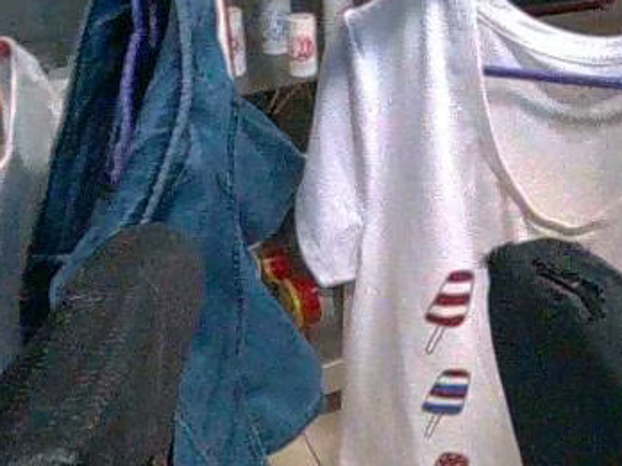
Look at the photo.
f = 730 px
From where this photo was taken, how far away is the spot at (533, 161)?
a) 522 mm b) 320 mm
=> a)
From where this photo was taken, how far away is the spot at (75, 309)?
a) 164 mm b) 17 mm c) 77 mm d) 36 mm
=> c)
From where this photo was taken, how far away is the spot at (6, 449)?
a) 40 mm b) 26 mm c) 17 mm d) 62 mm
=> d)
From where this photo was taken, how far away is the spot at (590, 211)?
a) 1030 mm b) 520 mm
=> b)
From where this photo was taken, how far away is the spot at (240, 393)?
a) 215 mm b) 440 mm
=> b)
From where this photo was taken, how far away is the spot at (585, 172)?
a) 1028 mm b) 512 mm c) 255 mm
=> b)
